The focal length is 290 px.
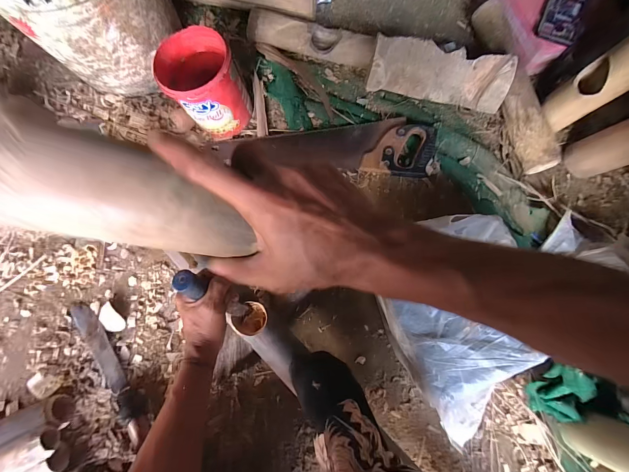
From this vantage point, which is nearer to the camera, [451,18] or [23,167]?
[23,167]

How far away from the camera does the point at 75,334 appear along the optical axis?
60.0cm

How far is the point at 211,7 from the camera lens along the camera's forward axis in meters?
0.71

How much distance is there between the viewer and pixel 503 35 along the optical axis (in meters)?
0.62

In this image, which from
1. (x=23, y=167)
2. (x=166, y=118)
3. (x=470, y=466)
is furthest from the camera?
(x=166, y=118)

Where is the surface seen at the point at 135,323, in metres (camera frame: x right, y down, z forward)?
(-0.371, 0.180, 0.609)

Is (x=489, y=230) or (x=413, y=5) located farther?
(x=413, y=5)

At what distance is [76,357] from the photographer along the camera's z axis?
1.935 feet

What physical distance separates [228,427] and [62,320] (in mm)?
404

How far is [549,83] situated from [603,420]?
2.147ft

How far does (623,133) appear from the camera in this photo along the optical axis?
1.703 ft

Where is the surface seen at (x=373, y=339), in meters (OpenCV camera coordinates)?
(0.121, 0.210, 0.599)

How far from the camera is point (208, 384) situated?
0.36 metres

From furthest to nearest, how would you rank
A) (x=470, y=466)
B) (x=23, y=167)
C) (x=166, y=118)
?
(x=166, y=118) > (x=470, y=466) > (x=23, y=167)

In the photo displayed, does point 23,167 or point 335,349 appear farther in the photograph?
point 335,349

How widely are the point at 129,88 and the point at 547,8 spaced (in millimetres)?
892

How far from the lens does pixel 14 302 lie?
23.93 inches

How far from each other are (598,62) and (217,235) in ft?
2.42

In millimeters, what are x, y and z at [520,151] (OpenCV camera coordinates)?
(434, -178, 619)

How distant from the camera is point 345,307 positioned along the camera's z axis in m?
0.61

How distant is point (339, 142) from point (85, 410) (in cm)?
74.2

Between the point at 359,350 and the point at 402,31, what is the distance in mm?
738

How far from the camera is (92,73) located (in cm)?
58.2
